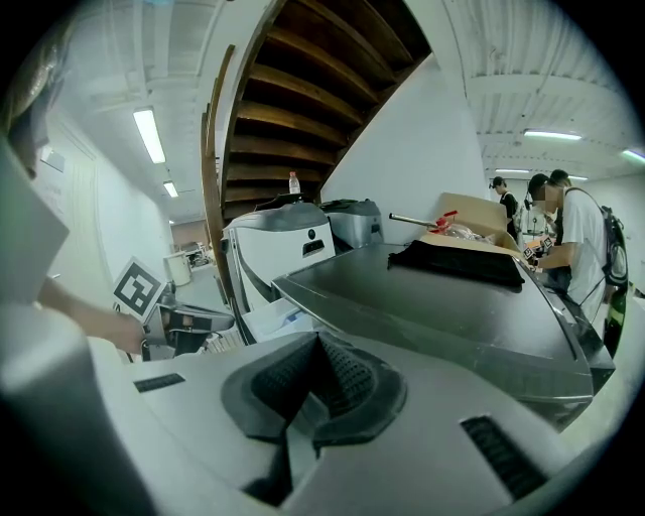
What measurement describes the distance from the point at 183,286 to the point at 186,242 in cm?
193.4

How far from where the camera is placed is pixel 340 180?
170.5cm

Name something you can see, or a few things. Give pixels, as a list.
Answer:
- drawer (269, 316)

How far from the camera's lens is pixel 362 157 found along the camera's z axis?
1427 millimetres

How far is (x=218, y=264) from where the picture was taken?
4.482ft

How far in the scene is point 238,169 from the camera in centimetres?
117.9

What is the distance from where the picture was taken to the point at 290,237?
67.8 centimetres

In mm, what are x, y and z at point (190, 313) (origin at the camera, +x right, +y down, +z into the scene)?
(-188, 83, 170)

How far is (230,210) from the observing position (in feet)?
4.920

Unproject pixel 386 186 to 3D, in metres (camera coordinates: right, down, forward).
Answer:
(0.646, -0.694, 1.385)

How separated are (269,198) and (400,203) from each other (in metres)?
1.412

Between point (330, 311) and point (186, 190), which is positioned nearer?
point (330, 311)

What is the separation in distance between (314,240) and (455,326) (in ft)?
2.228

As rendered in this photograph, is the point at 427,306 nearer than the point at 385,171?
Yes

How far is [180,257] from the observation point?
3.204 m

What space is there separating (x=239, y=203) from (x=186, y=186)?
341.1 centimetres

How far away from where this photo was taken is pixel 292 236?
68.5 centimetres

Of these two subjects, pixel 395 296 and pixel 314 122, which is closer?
pixel 395 296
